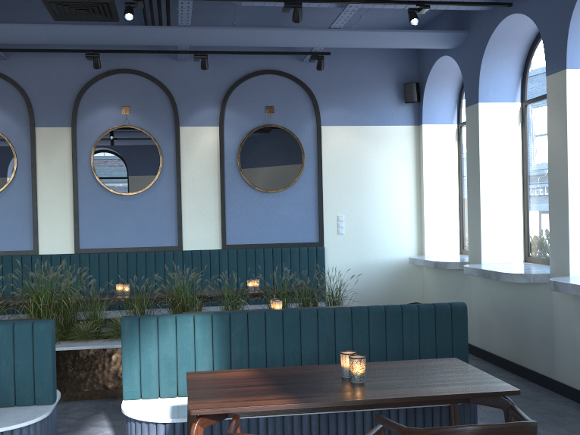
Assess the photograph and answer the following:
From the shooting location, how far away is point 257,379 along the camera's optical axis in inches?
127

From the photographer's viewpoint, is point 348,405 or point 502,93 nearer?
point 348,405

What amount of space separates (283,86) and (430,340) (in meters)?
4.93

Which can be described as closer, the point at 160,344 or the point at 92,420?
the point at 160,344

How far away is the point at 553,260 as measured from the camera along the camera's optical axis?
577 cm

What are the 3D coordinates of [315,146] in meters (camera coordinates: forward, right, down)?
(8.56, 0.32, -0.90)

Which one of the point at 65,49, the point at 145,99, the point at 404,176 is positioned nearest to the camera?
the point at 65,49

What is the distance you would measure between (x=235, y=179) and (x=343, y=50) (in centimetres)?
217

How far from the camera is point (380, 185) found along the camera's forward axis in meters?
8.70

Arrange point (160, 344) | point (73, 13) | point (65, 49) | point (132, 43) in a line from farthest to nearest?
1. point (65, 49)
2. point (132, 43)
3. point (73, 13)
4. point (160, 344)

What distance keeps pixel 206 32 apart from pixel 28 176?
114 inches

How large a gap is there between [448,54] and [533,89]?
1.21 metres

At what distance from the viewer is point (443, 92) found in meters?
8.64

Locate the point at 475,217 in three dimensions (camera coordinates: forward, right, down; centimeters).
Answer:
(721, 197, 0)

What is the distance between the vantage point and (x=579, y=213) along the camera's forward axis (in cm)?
555

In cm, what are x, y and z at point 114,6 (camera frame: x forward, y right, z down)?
(596, -157, -188)

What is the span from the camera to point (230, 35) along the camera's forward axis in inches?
273

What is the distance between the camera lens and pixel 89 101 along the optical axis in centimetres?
809

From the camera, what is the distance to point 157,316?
4.09m

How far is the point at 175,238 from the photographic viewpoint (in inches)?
325

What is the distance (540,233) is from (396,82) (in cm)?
289

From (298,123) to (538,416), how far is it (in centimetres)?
471

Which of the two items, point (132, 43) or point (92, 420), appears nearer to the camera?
point (92, 420)
